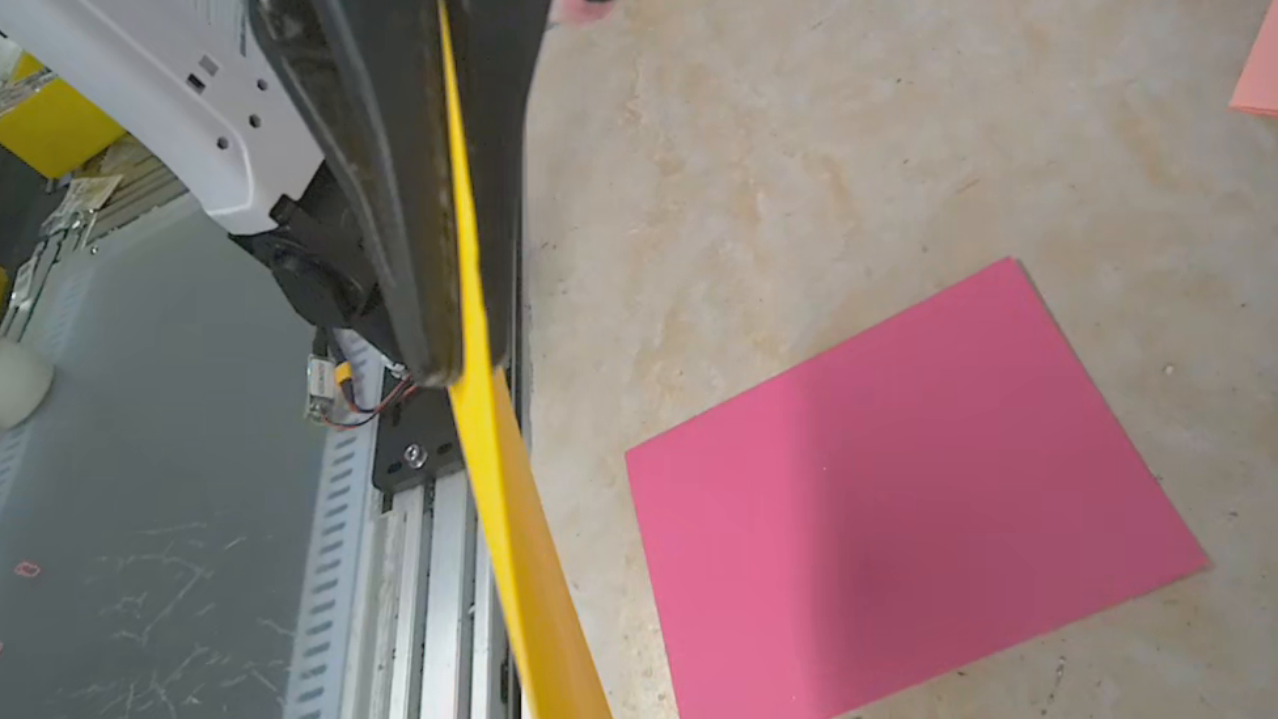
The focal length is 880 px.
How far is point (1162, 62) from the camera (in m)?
0.426
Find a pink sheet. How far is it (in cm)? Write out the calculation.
Pixel: (904, 510)
Opposite edges: (656, 600), (1109, 411)
Apparent size = √((1109 - 656)² + (600 - 411)²) = 491 px
True size ≈ 20.5 cm
Distance from the camera = focal length × true size / apparent size = 880 × 20.5 / 491 = 36.7 cm
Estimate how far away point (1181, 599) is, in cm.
31.0
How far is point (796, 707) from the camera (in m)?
0.348
